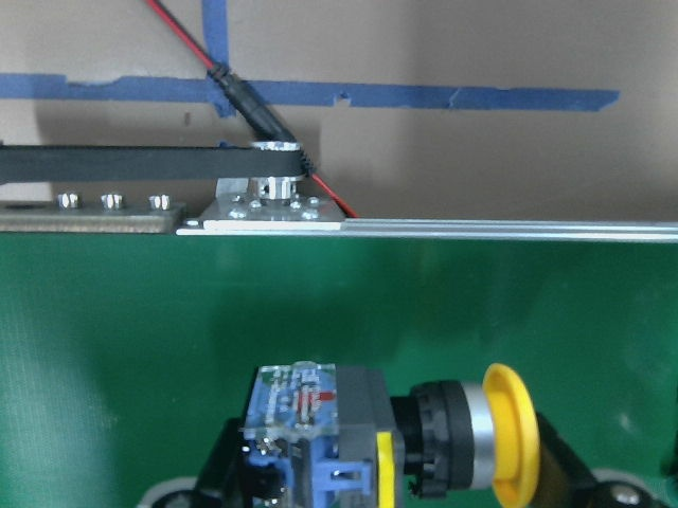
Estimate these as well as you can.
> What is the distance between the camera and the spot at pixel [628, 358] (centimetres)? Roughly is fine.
19 centimetres
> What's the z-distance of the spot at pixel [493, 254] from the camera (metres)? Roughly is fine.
0.17 metres
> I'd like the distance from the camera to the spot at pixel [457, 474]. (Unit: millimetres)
134 millimetres
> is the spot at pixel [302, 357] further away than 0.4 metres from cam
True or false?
False
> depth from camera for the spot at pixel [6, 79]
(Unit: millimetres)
202 millimetres
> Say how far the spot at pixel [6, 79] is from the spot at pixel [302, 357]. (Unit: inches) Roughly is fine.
7 inches
